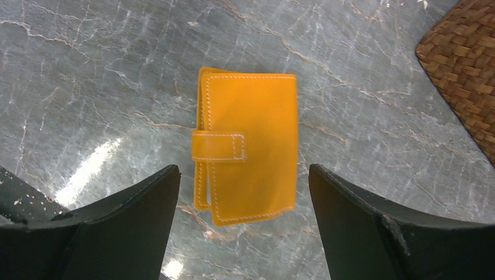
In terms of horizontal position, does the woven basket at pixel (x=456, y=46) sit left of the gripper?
Nope.
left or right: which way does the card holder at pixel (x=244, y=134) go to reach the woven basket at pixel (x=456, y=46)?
Right.
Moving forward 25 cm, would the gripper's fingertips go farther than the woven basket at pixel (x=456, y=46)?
Yep.
